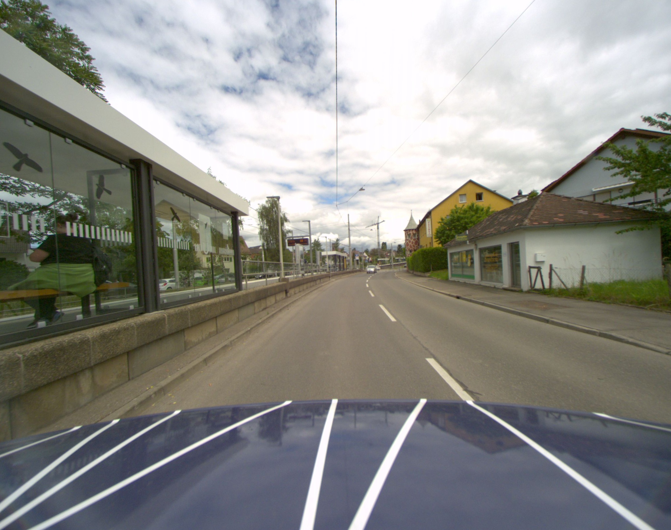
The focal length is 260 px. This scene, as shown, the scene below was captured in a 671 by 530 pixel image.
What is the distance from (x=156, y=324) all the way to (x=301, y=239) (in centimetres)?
1679

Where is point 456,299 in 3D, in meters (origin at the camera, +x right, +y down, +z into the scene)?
(5.44, 1.56, 11.73)

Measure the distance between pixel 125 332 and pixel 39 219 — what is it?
851 inches

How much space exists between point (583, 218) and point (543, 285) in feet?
11.9

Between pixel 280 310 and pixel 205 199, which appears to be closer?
pixel 205 199

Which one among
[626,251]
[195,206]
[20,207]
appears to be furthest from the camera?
[20,207]

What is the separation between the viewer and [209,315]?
532cm

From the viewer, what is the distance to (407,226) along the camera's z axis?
170 ft

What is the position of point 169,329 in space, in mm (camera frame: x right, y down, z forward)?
(-2605, 1008, 4101)

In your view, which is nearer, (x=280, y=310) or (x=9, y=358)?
(x=9, y=358)

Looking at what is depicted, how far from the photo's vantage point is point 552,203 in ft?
39.1

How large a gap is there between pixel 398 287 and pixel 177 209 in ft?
47.3

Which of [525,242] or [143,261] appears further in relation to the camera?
[525,242]

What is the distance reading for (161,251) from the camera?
444 cm

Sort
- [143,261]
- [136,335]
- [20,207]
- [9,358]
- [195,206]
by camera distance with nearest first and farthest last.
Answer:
[9,358] → [136,335] → [143,261] → [195,206] → [20,207]

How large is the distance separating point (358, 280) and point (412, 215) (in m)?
31.2

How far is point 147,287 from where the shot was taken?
394cm

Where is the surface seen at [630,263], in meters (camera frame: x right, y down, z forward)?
(11.51, -0.07, 10.24)

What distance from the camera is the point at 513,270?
1176cm

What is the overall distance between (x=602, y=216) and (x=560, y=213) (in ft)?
4.39

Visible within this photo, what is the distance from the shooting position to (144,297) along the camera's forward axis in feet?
12.7

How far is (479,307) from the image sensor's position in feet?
30.9

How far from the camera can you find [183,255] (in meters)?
5.03
